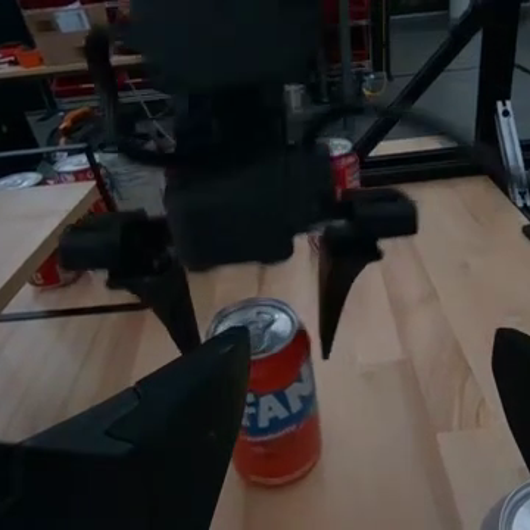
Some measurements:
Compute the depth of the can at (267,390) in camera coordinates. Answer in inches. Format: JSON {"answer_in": 10.4}
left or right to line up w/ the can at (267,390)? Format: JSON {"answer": "left"}
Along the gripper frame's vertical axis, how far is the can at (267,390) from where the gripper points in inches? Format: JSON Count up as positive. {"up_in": -3.9}
